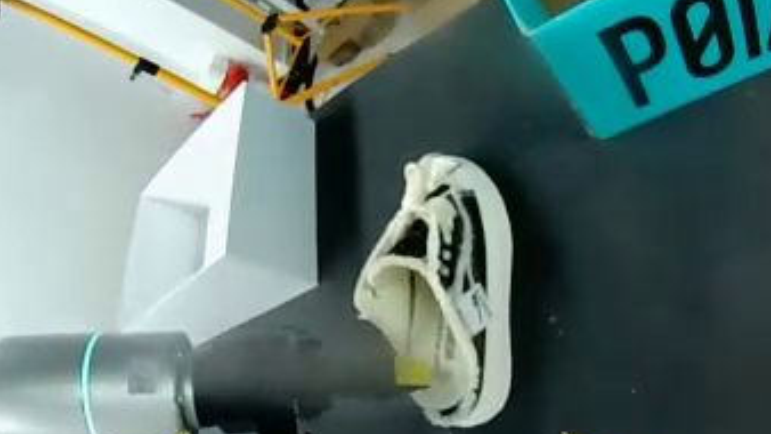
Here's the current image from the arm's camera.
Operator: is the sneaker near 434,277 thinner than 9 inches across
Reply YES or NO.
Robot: YES.
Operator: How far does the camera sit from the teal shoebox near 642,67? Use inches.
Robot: 12 inches.
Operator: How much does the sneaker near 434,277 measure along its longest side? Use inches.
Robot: 10 inches.
